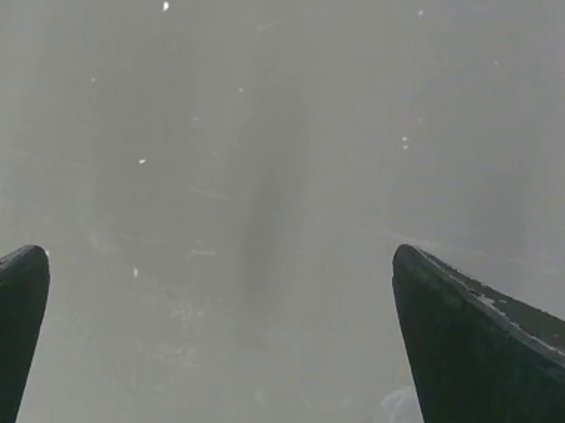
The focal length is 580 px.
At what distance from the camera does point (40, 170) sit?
0.377 m

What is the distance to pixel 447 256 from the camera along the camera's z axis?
0.370 metres

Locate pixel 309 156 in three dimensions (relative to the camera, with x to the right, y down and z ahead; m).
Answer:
(0.017, -0.036, 0.374)

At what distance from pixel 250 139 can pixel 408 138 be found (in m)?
0.101

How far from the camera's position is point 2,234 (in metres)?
0.375

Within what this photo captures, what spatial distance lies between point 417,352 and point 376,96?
0.264 metres

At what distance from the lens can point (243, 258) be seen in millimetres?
372

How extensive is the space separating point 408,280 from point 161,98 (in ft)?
0.907

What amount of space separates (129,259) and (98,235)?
0.026 meters

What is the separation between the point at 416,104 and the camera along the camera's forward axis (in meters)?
0.375

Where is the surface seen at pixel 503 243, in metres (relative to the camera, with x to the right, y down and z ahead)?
(0.135, 0.019, 0.369)

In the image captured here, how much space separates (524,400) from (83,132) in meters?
0.344

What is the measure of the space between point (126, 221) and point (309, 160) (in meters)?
0.126

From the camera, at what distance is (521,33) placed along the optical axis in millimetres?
377

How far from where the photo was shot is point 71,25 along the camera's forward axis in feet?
1.254

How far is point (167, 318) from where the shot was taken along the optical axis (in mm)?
370

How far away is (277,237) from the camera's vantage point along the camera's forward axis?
0.372 meters

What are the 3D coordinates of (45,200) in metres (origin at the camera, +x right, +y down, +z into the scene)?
(-0.159, -0.007, 0.376)
